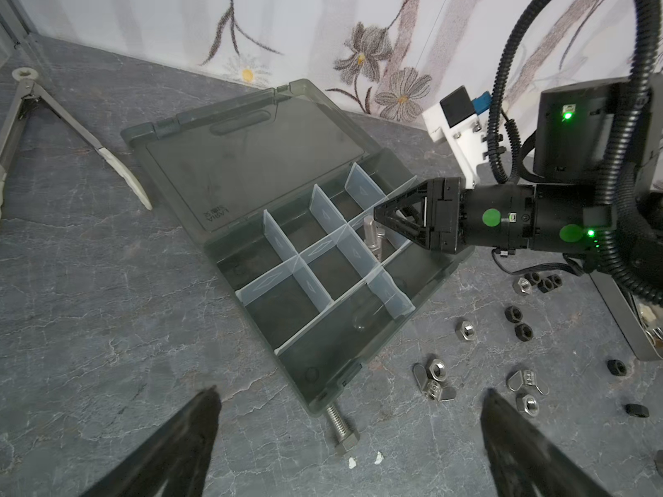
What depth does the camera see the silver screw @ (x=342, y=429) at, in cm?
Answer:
Roughly 28.9 cm.
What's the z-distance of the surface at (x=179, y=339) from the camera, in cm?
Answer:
I'd estimate 30.1 cm.
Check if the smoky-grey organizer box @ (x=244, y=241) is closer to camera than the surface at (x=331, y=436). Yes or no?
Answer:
no
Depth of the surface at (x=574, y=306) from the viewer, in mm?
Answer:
Approximately 442 mm.
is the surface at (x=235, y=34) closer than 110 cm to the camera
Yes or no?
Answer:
yes
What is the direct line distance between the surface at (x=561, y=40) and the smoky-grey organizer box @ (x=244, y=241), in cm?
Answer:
Around 59.7 cm, point to point.
